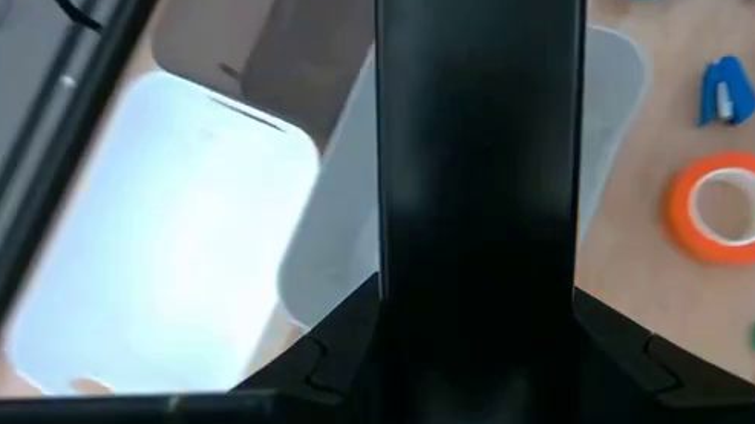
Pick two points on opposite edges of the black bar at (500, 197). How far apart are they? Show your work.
True span ~ 3.0 cm
Edges: (380, 197), (576, 197)
Apparent span = 576 - 380 = 196 px
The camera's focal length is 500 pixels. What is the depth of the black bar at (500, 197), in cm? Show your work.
Distance = focal length * true span / apparent span = 500 * 3.0 / 196 = 7.7 cm
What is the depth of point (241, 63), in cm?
36.5
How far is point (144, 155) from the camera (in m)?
0.323
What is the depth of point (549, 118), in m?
0.073
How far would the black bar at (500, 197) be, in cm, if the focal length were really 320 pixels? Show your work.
Distance = focal length * true span / apparent span = 320 * 3.0 / 196 = 4.9 cm
